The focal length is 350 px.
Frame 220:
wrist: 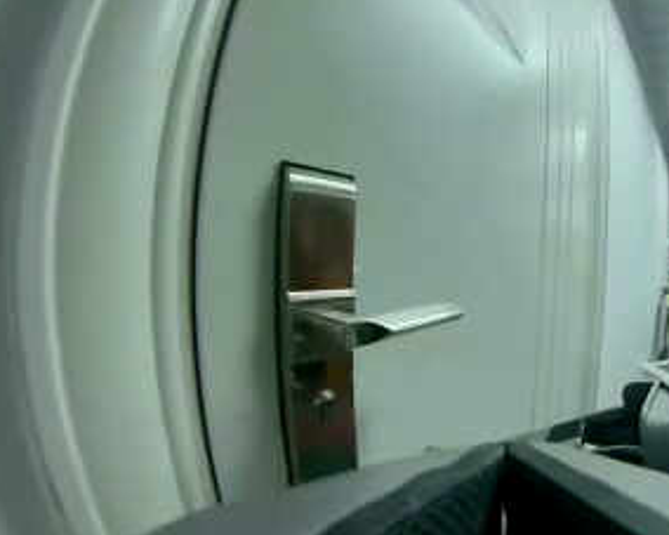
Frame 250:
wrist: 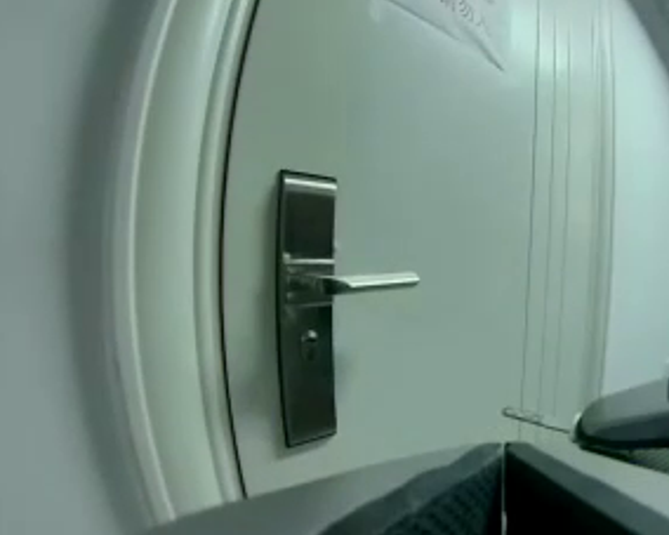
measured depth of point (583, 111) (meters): 0.72
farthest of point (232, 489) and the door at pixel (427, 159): door at pixel (427, 159)
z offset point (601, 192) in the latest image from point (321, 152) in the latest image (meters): 0.33
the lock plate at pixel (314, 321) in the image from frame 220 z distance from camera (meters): 0.30
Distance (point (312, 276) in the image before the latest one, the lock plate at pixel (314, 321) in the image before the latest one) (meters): 0.04
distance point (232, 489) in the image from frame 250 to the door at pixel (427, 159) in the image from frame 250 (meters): 0.51
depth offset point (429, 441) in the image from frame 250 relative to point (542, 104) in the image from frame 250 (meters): -0.09
